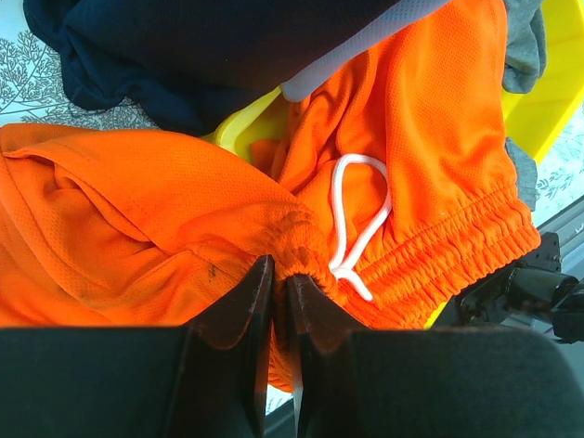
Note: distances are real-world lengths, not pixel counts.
the spot at pixel column 126, row 172 distance from the spot at pixel column 180, row 368 - 172 mm.
camera range to the spot at pixel column 81, row 222 - 193 mm.
the spot at pixel column 378, row 253 → the spot at pixel column 81, row 222 length - 179 mm.
more remote of the spot at pixel column 561, row 236 and the spot at pixel column 180, row 368 - The spot at pixel column 561, row 236.
the spot at pixel column 126, row 172 distance from lens - 186 mm.
camera depth of the spot at pixel column 314, row 123 - 236 mm.
